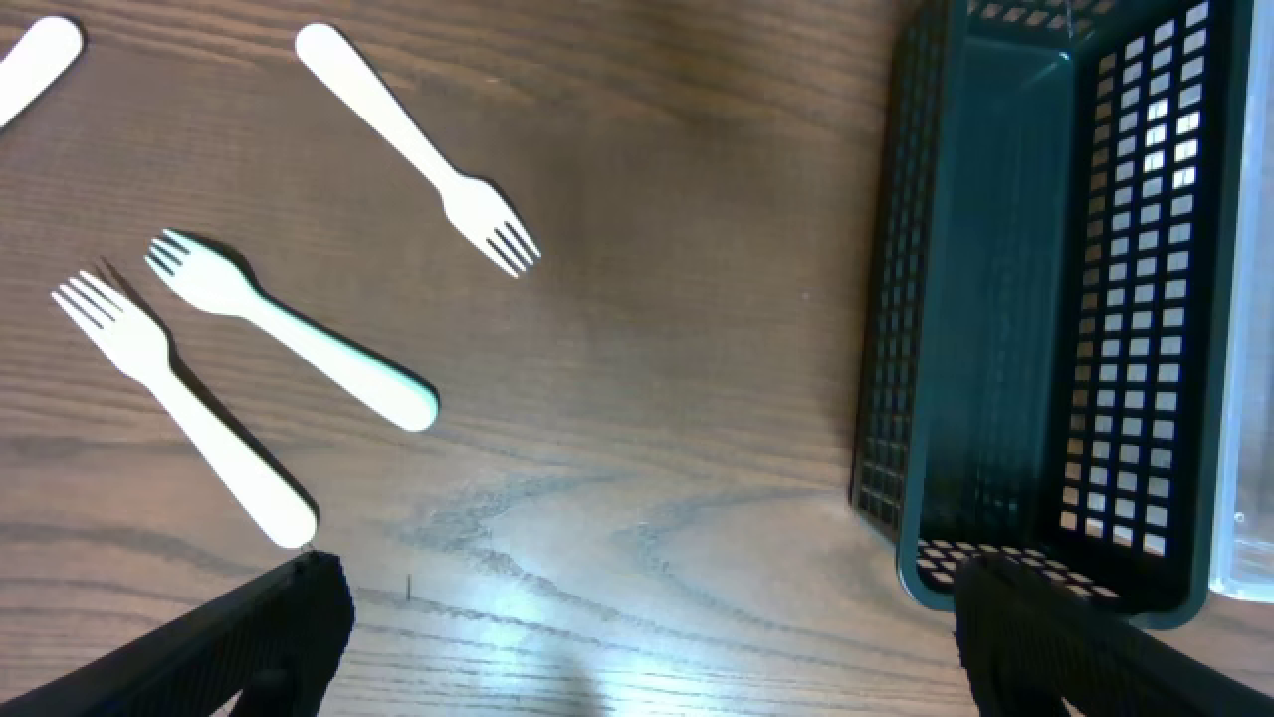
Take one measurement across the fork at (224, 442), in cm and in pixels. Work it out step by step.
Real size ≈ 16.7 cm
Edge pixels: (75, 277), (310, 537)
Apparent size = √((310 - 75)² + (537 - 277)²) = 350 px
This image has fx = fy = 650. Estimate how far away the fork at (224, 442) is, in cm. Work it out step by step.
Distance = focal length · real size / apparent size = 650 · 16.7 / 350 = 31.0 cm
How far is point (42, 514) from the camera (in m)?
0.302
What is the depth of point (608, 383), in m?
0.325
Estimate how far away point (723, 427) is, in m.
0.329
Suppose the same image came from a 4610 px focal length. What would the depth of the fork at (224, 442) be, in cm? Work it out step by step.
Distance = focal length · real size / apparent size = 4610 · 16.7 / 350 = 220.0 cm
